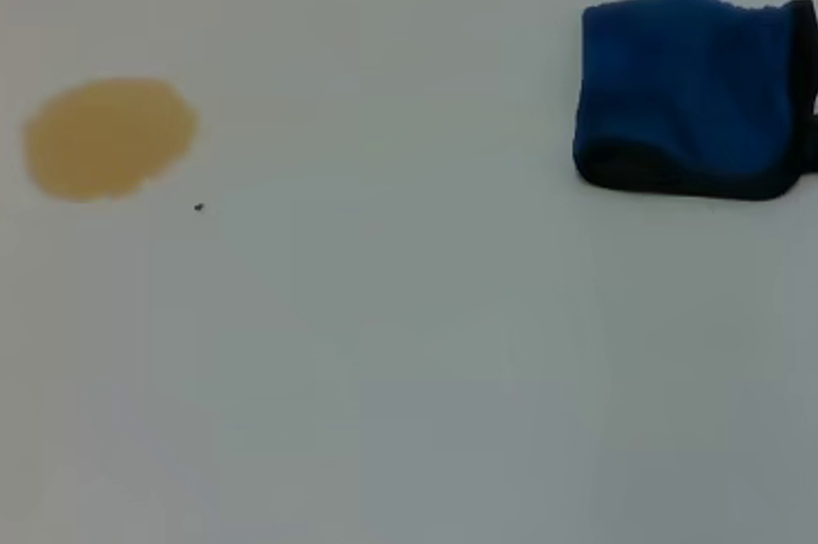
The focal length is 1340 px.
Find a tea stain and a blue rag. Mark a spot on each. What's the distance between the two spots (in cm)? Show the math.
Tea stain: pixel (109, 138), depth ≈ 62.0 cm
Blue rag: pixel (699, 91), depth ≈ 61.4 cm
Gap across the image ≈ 27.1 cm
Depth gap = 62.0 - 61.4 = 0.6 cm
Straight-line distance = √(gap across the image² + depth gap²) = √(27.1² + 0.6²) = 27.1 cm
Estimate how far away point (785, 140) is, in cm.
59.9
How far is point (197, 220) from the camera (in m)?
0.596
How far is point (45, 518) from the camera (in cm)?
52.4
